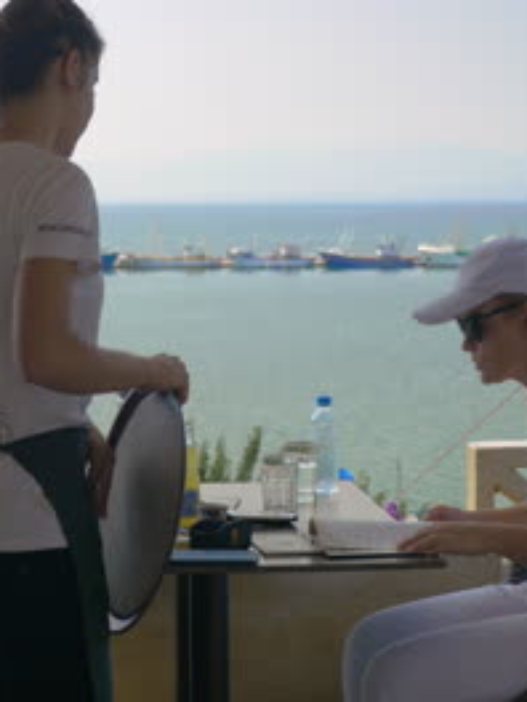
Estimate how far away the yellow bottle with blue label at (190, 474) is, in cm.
240.8
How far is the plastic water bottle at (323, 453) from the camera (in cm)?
277.0
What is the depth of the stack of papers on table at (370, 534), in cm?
210.0
